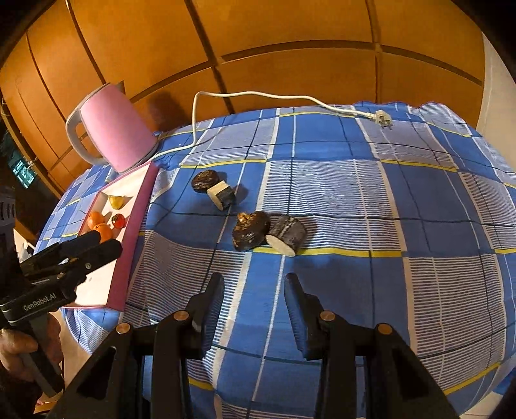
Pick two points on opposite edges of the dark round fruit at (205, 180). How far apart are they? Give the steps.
Actual span ≈ 4.4 cm
Endpoints: (193, 189), (217, 172)
Apparent span = sqrt((217 - 193)^2 + (189 - 172)^2) = 29 px
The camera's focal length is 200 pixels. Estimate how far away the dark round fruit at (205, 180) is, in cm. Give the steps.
Depth = focal length * actual span / apparent span = 200 * 4.4 / 29 = 30.3 cm
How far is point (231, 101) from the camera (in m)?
0.45
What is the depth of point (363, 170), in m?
0.24
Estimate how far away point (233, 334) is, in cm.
16.1
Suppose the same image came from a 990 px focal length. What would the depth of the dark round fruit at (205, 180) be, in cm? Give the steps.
Depth = focal length * actual span / apparent span = 990 * 4.4 / 29 = 150.2 cm
